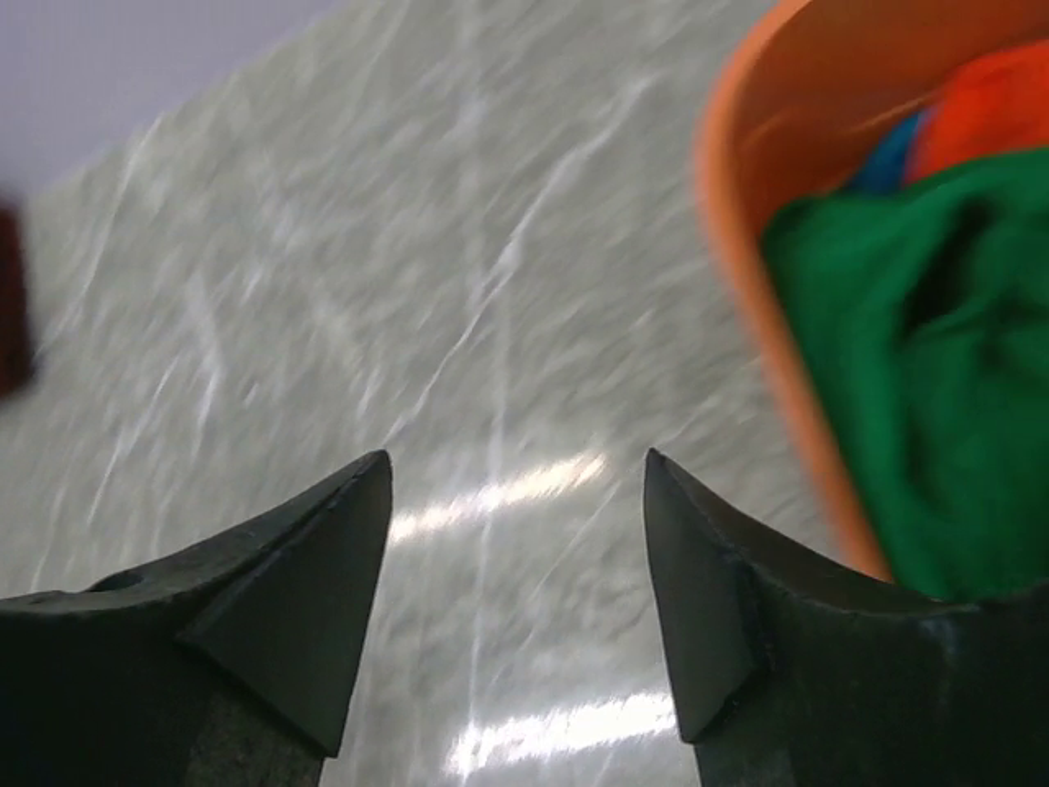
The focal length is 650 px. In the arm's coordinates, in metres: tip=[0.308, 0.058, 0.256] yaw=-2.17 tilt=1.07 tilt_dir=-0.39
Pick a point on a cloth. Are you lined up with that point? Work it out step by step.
Cloth: at (912, 291)
Spot straight below the gripper: (685, 485)
Error right in the image: about 0.101 m
Error up in the image: about 0.063 m
Image right, in the arm's axes = (cos(yaw), sin(yaw)) = (cos(-2.17), sin(-2.17)) = (-0.564, -0.826)
Image up, in the arm's axes = (-sin(yaw), cos(yaw)) = (0.826, -0.564)
Move = error right * image right + error up * image up = 0.101 * (-0.564, -0.826) + 0.063 * (0.826, -0.564) = (-0.005, -0.119) m
Goal = tip + move = (0.308, 0.058) + (-0.005, -0.119) = (0.303, -0.061) m
Distance to move = sqrt((-0.005)^2 + (-0.119)^2) = 0.119 m
Lined up (within 0.02 m)? 0.119 >= 0.02, so no
